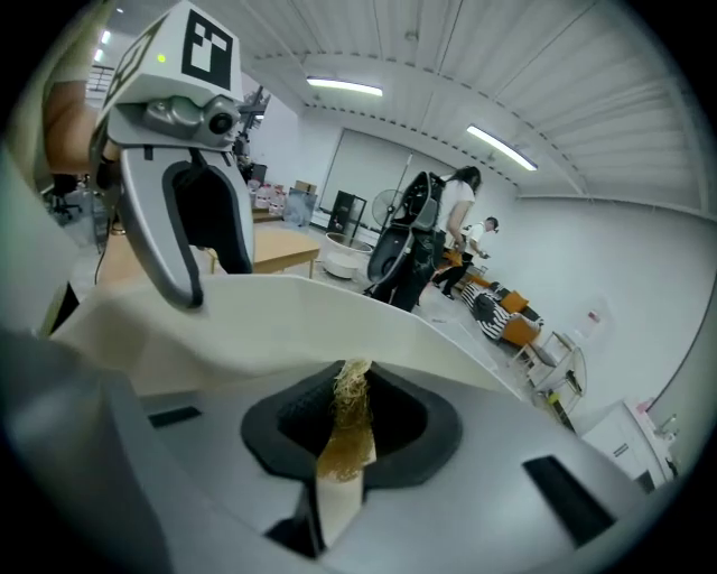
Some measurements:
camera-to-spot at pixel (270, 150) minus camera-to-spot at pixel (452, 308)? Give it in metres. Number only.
1.07
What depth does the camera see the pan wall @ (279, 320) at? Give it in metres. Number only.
0.14
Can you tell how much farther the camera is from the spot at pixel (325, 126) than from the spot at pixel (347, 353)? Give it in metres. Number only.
3.09
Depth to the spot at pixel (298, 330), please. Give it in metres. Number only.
0.15
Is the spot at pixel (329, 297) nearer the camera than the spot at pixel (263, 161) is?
yes
